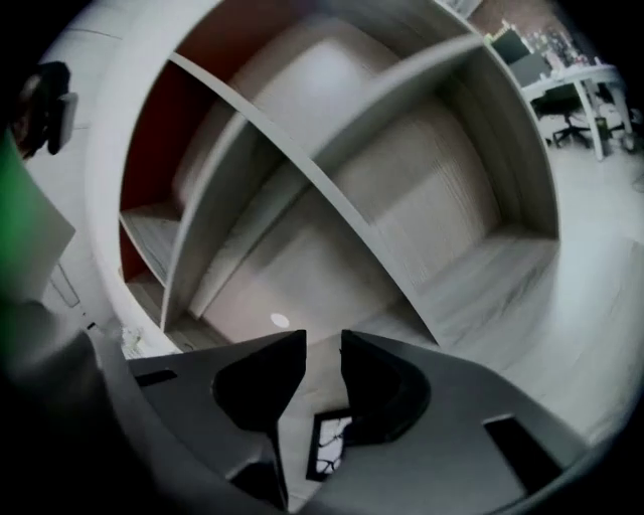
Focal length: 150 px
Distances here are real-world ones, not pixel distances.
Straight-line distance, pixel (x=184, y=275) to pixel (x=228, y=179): 21.3 cm.
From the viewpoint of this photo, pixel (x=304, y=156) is 10.2 cm away.
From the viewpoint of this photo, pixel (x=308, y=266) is 29.2 cm away.
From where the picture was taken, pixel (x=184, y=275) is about 22.8 cm away.
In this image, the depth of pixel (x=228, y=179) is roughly 15.0 cm.
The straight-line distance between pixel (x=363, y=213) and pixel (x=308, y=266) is 14.0 cm.
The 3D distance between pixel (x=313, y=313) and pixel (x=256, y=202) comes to 26.0 cm.
